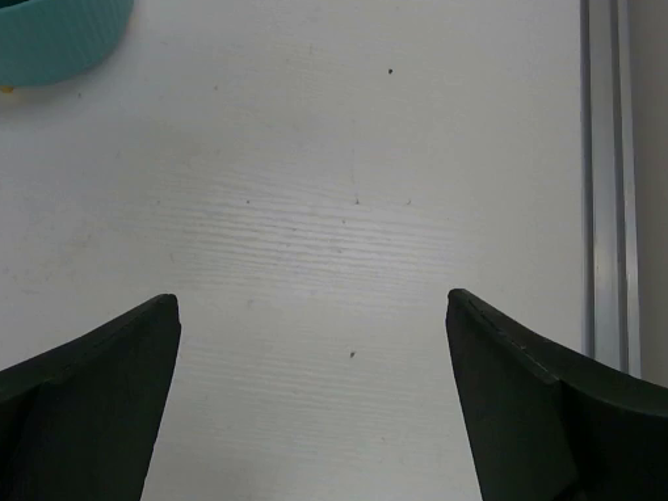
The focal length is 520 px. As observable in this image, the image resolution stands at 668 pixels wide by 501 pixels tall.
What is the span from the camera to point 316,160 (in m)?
0.36

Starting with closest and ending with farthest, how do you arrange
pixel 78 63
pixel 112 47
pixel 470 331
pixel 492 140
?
pixel 470 331
pixel 78 63
pixel 112 47
pixel 492 140

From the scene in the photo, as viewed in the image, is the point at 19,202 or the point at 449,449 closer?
the point at 19,202

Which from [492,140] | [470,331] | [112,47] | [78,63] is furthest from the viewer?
[492,140]

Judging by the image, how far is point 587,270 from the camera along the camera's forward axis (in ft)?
1.28

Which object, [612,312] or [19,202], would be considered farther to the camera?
[612,312]

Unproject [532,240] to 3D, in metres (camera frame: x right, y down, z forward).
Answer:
(0.146, -0.007, 0.382)

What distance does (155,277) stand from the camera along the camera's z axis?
32.1 centimetres

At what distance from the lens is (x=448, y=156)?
0.38 m

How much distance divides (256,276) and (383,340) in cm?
9.4

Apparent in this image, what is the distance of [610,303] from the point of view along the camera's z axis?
393 mm

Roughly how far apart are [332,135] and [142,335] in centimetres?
26.6

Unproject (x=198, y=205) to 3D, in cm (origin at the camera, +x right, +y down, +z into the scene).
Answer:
(-8.8, -2.9, 33.5)

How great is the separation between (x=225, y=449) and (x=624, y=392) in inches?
11.00

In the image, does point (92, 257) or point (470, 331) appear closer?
point (470, 331)

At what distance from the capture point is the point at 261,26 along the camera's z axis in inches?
14.39

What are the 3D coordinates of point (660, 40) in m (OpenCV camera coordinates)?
(0.285, -0.183, 0.444)

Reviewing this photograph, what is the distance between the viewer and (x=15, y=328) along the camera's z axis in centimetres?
30.0

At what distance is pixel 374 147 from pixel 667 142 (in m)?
0.25

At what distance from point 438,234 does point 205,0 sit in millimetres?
234

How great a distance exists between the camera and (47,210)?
314 mm

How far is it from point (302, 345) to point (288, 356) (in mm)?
11

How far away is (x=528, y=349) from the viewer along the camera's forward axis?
0.10m
